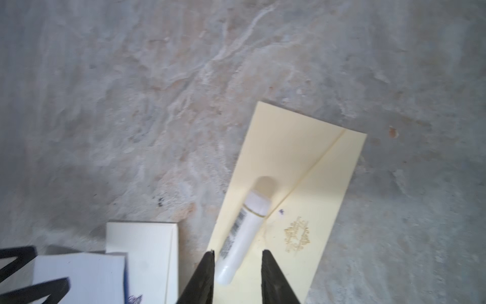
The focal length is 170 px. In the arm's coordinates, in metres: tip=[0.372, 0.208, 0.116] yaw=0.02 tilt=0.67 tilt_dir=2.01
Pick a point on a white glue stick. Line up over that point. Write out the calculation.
White glue stick: at (244, 228)
Where the gripper would land: (256, 230)
Error right in the picture ≈ -0.011 m
Error up in the picture ≈ 0.002 m
Picture right, in the arm's axes = (cos(yaw), sin(yaw)) = (cos(0.02), sin(0.02)) = (1.000, 0.020)
Picture up, in the arm's axes = (-sin(yaw), cos(yaw)) = (-0.020, 1.000)
Move = error right × picture right + error up × picture up = -0.011 × (1.000, 0.020) + 0.002 × (-0.020, 1.000) = (-0.011, 0.002) m
New position = tip + move = (0.372, 0.208) + (-0.011, 0.002) = (0.361, 0.210) m
Length of the move = √((-0.011)² + 0.002²) = 0.011 m
Already lined up (within 0.02 m)? 0.011 < 0.02, so yes
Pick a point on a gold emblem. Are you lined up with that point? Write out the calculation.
Gold emblem: at (297, 234)
Where the gripper would land: (256, 230)
Error right in the picture ≈ 0.038 m
Error up in the picture ≈ -0.006 m
Picture right, in the arm's axes = (cos(yaw), sin(yaw)) = (cos(0.02), sin(0.02)) = (1.000, 0.020)
Picture up, in the arm's axes = (-sin(yaw), cos(yaw)) = (-0.020, 1.000)
Move = error right × picture right + error up × picture up = 0.038 × (1.000, 0.020) + (-0.006) × (-0.020, 1.000) = (0.038, -0.005) m
New position = tip + move = (0.372, 0.208) + (0.038, -0.005) = (0.410, 0.203) m
Length of the move = √(0.038² + (-0.005)²) = 0.038 m
Lined up (within 0.02 m)? 0.038 ≥ 0.02, so no
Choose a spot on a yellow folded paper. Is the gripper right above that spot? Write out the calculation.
Yellow folded paper: at (302, 157)
Where the gripper would land: (256, 230)
Error right in the picture ≈ 0.047 m
Error up in the picture ≈ 0.067 m
Picture right, in the arm's axes = (cos(yaw), sin(yaw)) = (cos(0.02), sin(0.02)) = (1.000, 0.020)
Picture up, in the arm's axes = (-sin(yaw), cos(yaw)) = (-0.020, 1.000)
Move = error right × picture right + error up × picture up = 0.047 × (1.000, 0.020) + 0.067 × (-0.020, 1.000) = (0.046, 0.068) m
New position = tip + move = (0.372, 0.208) + (0.046, 0.068) = (0.418, 0.276) m
Length of the move = √(0.046² + 0.068²) = 0.082 m
Lined up (within 0.02 m)? 0.082 ≥ 0.02, so no
